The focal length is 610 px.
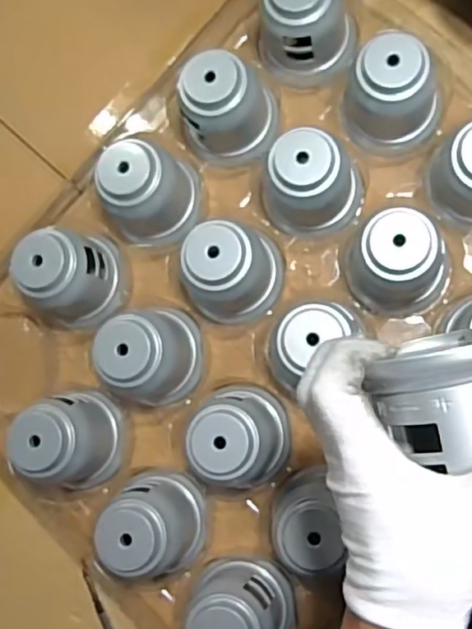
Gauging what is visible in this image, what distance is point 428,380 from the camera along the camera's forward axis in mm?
258

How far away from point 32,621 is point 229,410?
0.974 feet

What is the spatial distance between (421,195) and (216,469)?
298 millimetres

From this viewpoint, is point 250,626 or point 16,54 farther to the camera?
point 16,54

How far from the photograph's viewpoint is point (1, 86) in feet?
2.15

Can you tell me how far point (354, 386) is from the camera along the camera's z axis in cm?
25.8

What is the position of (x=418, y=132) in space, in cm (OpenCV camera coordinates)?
(16.7, -16.3, 54.1)

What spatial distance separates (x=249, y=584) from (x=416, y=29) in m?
0.51

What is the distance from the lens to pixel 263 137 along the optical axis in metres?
0.57

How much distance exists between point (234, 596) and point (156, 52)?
0.53 meters

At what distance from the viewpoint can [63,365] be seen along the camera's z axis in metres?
0.60

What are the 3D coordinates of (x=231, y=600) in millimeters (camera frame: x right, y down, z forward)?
(-2, 225, 469)

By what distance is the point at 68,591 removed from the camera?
0.57 m

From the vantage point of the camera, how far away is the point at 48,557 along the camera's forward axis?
1.904 ft

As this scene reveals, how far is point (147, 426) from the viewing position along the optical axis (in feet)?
1.89

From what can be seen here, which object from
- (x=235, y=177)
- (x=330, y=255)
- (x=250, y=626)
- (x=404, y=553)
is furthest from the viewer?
(x=235, y=177)

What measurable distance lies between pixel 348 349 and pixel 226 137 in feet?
1.15

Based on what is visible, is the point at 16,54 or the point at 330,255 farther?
the point at 16,54

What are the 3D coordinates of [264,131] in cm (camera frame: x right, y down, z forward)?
(2.9, -16.9, 57.4)

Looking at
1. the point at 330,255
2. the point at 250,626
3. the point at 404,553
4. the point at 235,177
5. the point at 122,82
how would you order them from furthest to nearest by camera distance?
the point at 122,82, the point at 235,177, the point at 330,255, the point at 250,626, the point at 404,553

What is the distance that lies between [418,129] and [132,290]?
30.3cm

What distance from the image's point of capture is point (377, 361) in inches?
10.38

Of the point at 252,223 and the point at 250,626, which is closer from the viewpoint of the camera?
the point at 250,626
